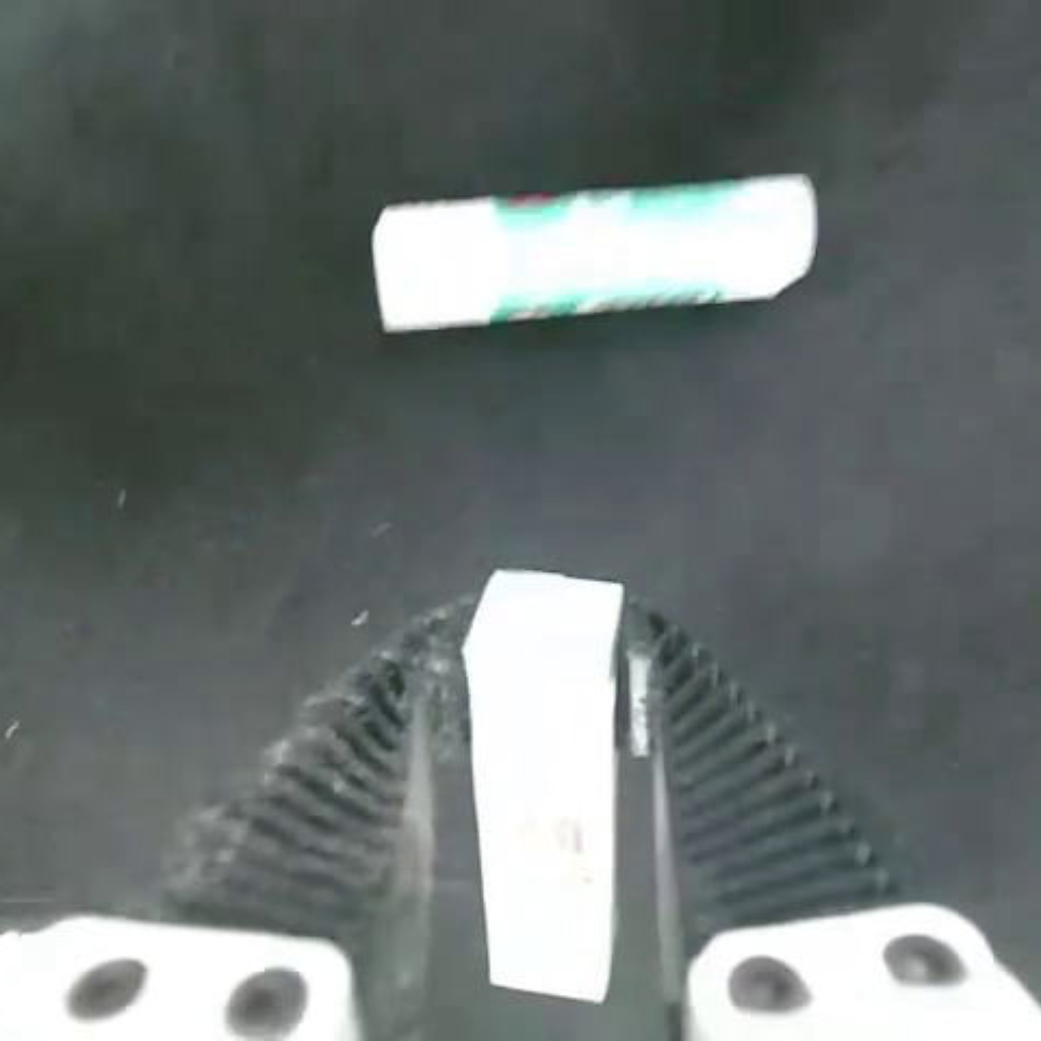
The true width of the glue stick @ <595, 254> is 2.5cm.
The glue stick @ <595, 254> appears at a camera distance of 20.1cm.
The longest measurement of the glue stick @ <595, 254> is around 9.5cm.
